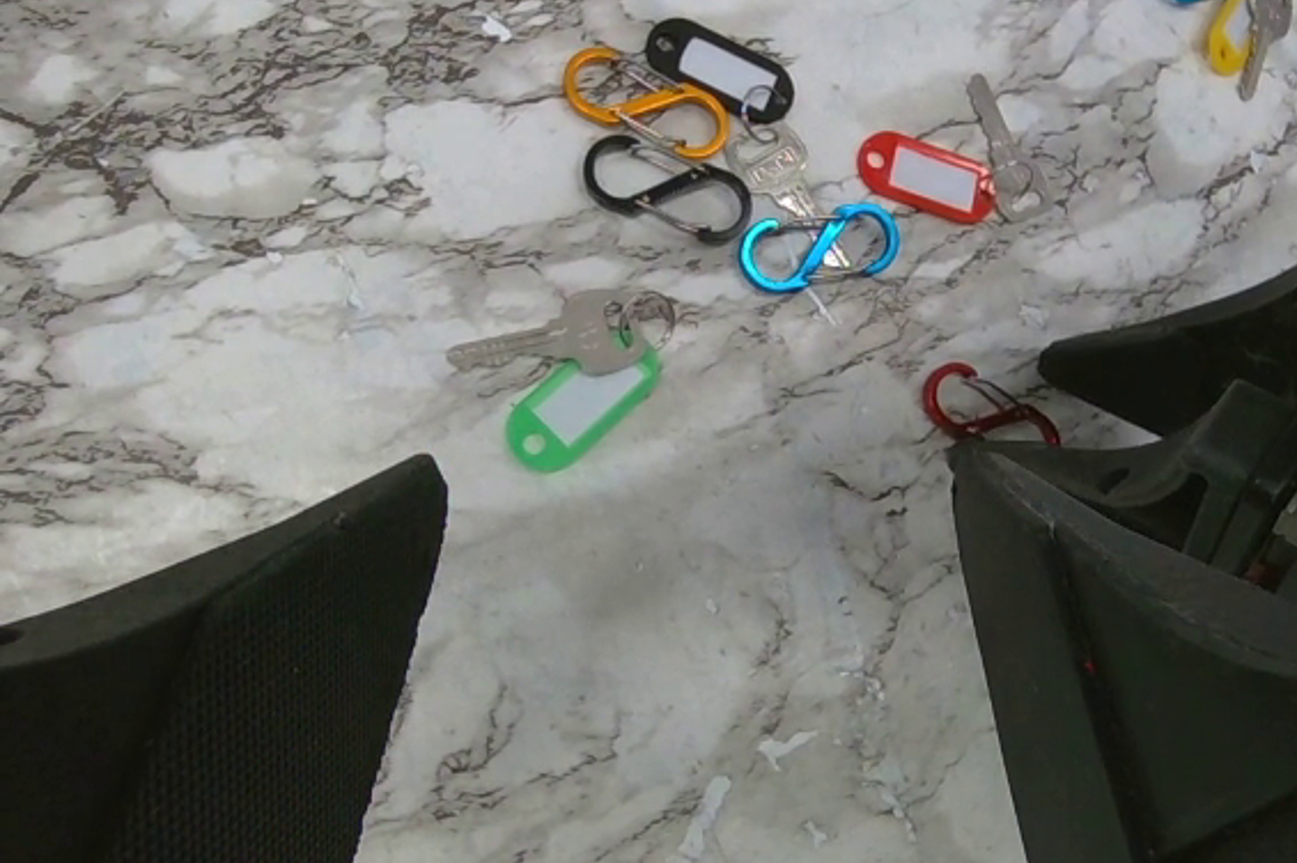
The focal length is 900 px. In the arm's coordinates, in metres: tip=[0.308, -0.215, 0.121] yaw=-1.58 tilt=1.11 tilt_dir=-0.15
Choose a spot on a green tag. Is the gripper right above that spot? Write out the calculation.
Green tag: at (568, 409)
Where the gripper would land: (607, 509)
Gap right in the picture ~ -0.012 m
Gap up in the picture ~ 0.027 m
Picture right, in the arm's axes = (cos(yaw), sin(yaw)) = (cos(-1.58), sin(-1.58)) = (-0.009, -1.000)
Picture up, in the arm's axes = (-sin(yaw), cos(yaw)) = (1.000, -0.009)
Move = gap right * picture right + gap up * picture up = -0.012 * (-0.009, -1.000) + 0.027 * (1.000, -0.009) = (0.027, 0.012) m
New position = tip + move = (0.308, -0.215) + (0.027, 0.012) = (0.335, -0.203) m
Distance to move = sqrt(0.027**2 + 0.012**2) = 0.030 m
Lined up (within 0.02 m)? 0.030 >= 0.02, so no
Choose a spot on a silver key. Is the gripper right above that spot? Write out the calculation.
Silver key: at (584, 333)
Where the gripper would land: (607, 509)
Gap right in the picture ~ -0.008 m
Gap up in the picture ~ 0.049 m
Picture right, in the arm's axes = (cos(yaw), sin(yaw)) = (cos(-1.58), sin(-1.58)) = (-0.009, -1.000)
Picture up, in the arm's axes = (-sin(yaw), cos(yaw)) = (1.000, -0.009)
Move = gap right * picture right + gap up * picture up = -0.008 * (-0.009, -1.000) + 0.049 * (1.000, -0.009) = (0.049, 0.008) m
New position = tip + move = (0.308, -0.215) + (0.049, 0.008) = (0.357, -0.207) m
Distance to move = sqrt(0.049**2 + 0.008**2) = 0.050 m
Lined up (within 0.02 m)? 0.050 >= 0.02, so no
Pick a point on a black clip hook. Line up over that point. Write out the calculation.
Black clip hook: at (692, 177)
Where the gripper would land: (607, 509)
Gap right in the picture ~ 0.021 m
Gap up in the picture ~ 0.097 m
Picture right, in the arm's axes = (cos(yaw), sin(yaw)) = (cos(-1.58), sin(-1.58)) = (-0.009, -1.000)
Picture up, in the arm's axes = (-sin(yaw), cos(yaw)) = (1.000, -0.009)
Move = gap right * picture right + gap up * picture up = 0.021 * (-0.009, -1.000) + 0.097 * (1.000, -0.009) = (0.097, -0.022) m
New position = tip + move = (0.308, -0.215) + (0.097, -0.022) = (0.405, -0.237) m
Distance to move = sqrt(0.097**2 + (-0.022)**2) = 0.099 m
Lined up before the move (within 0.02 m)? 0.099 >= 0.02, so no
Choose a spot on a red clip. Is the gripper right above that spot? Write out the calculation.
Red clip: at (1013, 409)
Where the gripper would land: (607, 509)
Gap right in the picture ~ 0.131 m
Gap up in the picture ~ 0.033 m
Picture right, in the arm's axes = (cos(yaw), sin(yaw)) = (cos(-1.58), sin(-1.58)) = (-0.009, -1.000)
Picture up, in the arm's axes = (-sin(yaw), cos(yaw)) = (1.000, -0.009)
Move = gap right * picture right + gap up * picture up = 0.131 * (-0.009, -1.000) + 0.033 * (1.000, -0.009) = (0.032, -0.131) m
New position = tip + move = (0.308, -0.215) + (0.032, -0.131) = (0.340, -0.346) m
Distance to move = sqrt(0.032**2 + (-0.131)**2) = 0.135 m
Lined up (within 0.02 m)? 0.135 >= 0.02, so no
